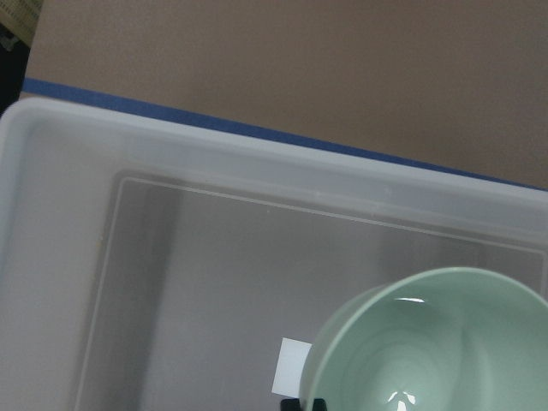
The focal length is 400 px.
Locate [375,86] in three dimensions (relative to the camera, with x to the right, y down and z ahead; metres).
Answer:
(0.070, -0.084, 0.275)

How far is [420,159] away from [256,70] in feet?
0.419

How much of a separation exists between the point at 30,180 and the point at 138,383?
5.88 inches

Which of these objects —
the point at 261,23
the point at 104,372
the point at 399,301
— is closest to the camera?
the point at 399,301

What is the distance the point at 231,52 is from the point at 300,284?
164mm

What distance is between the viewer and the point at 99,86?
26.8cm

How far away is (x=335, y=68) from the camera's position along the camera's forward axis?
275 millimetres

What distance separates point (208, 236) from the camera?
261 mm

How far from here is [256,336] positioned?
257 millimetres

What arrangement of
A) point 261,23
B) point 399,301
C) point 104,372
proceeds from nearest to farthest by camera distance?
point 399,301 < point 104,372 < point 261,23

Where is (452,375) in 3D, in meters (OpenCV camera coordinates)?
(0.100, 0.094, 0.223)

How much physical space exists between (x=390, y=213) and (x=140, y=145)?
0.564ft

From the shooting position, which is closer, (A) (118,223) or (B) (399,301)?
(B) (399,301)

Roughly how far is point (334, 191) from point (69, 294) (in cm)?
18.4

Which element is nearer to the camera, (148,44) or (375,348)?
(375,348)

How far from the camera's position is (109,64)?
269 mm

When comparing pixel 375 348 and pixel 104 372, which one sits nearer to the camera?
pixel 375 348

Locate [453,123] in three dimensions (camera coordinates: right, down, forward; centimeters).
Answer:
(12.3, -5.8, 27.4)

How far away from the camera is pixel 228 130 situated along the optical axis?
0.877 ft

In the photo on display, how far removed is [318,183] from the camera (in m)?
0.267

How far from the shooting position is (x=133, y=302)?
10.10 inches

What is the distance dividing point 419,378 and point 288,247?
10.8 centimetres

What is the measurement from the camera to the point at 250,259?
261 mm
